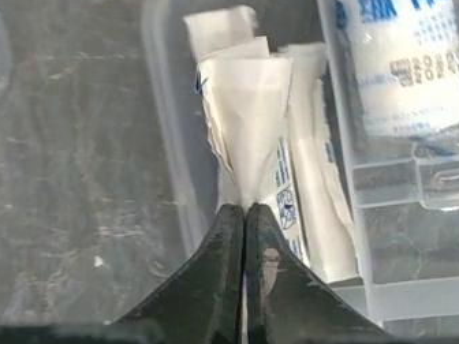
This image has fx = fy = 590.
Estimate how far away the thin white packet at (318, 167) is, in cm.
20.2
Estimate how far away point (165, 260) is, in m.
0.23
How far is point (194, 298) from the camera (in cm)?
8.5
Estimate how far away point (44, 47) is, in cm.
22.4
